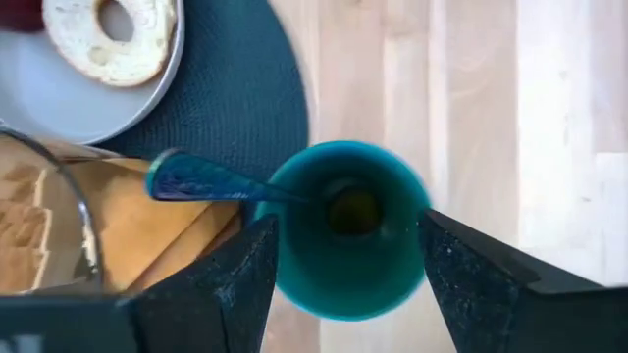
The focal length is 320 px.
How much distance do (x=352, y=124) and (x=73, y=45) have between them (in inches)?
8.99

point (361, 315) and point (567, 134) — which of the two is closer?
point (361, 315)

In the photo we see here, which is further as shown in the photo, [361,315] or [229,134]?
[229,134]

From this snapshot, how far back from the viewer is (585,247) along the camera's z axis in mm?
219

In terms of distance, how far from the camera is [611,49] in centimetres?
21.9

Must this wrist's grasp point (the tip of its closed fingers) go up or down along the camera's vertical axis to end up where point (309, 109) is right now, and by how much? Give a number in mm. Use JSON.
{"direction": "up", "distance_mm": 70}

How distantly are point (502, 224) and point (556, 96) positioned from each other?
9.8 centimetres

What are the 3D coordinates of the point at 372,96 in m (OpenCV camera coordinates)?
(0.044, -0.060, 0.240)

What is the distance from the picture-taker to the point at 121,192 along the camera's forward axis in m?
0.175

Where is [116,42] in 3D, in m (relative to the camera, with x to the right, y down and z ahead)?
(-0.156, -0.106, 0.249)

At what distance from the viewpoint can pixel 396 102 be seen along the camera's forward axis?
0.780 ft

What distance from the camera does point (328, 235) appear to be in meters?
0.207

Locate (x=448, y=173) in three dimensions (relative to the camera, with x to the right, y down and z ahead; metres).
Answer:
(0.099, -0.002, 0.232)

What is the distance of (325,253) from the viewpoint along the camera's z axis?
18.4 centimetres

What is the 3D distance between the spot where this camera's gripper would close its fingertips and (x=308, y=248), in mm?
69

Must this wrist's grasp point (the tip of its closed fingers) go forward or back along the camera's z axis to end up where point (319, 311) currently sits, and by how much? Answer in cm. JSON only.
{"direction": "forward", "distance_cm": 2.6}

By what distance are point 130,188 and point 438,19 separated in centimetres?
23.8

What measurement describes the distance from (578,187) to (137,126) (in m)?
0.336

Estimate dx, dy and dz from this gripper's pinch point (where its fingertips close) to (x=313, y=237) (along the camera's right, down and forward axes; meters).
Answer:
(-0.011, 0.018, 0.078)

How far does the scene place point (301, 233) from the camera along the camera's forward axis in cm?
17.4

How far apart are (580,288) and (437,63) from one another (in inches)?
8.31

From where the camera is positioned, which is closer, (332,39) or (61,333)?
(61,333)

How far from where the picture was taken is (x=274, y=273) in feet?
0.318

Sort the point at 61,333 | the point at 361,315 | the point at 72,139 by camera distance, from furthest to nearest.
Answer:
the point at 72,139, the point at 361,315, the point at 61,333

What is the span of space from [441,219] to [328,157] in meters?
0.067

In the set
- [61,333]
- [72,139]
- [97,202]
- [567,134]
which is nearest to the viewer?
[61,333]

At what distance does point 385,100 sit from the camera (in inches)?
9.40
